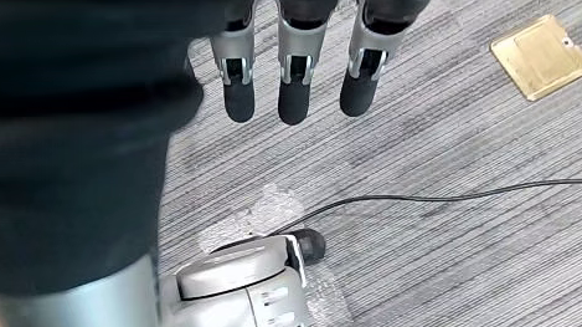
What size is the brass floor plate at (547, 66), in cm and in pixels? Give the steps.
True size ≈ 12.3 cm
Edges: (526, 28), (559, 89)
Apparent size = √((559 - 526)² + (89 - 28)²) = 69 px
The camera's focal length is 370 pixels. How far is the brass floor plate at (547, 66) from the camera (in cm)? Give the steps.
Distance = focal length × true size / apparent size = 370 × 12.3 / 69 = 66.0 cm
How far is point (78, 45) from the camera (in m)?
0.054
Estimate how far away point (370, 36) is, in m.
0.135
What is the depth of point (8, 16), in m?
0.049
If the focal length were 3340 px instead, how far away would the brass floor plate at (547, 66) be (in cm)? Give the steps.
Distance = focal length × true size / apparent size = 3340 × 12.3 / 69 = 595.4 cm
